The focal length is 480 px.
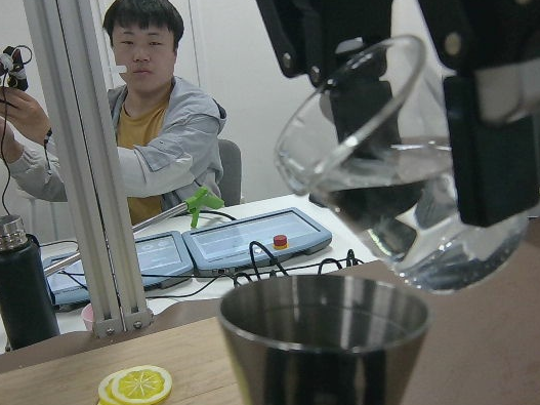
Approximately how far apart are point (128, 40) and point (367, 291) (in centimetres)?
109.2

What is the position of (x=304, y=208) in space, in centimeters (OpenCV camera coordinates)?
(9.3, 1.7, 127.6)

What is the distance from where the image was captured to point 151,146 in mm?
1209

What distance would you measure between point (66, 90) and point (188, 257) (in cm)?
52.5

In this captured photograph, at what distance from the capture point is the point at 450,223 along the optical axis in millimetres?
162

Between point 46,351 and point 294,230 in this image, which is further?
point 294,230

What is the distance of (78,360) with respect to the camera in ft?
1.695

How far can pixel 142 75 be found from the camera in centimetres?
121.5

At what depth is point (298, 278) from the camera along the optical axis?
27.4 cm

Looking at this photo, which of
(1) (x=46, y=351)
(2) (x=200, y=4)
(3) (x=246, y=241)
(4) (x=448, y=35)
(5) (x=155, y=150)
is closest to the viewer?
(4) (x=448, y=35)

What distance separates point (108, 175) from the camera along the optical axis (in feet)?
1.748

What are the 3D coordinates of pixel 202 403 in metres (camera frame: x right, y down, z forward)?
(-0.062, 0.186, 0.438)

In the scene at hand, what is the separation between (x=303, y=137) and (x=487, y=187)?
0.068 m

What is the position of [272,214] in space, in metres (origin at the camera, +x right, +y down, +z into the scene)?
(0.005, 0.030, 1.168)

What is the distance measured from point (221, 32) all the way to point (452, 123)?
2438mm

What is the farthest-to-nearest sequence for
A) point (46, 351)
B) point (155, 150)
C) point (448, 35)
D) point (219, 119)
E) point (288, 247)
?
point (219, 119)
point (155, 150)
point (288, 247)
point (46, 351)
point (448, 35)

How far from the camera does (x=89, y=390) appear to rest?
469 millimetres

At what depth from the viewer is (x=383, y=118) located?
0.508ft

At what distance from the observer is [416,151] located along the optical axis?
0.515 ft

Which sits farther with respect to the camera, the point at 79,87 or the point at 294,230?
the point at 294,230

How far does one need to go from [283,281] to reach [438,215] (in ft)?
0.415

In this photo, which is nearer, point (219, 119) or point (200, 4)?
point (219, 119)

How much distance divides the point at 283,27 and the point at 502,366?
0.428 meters
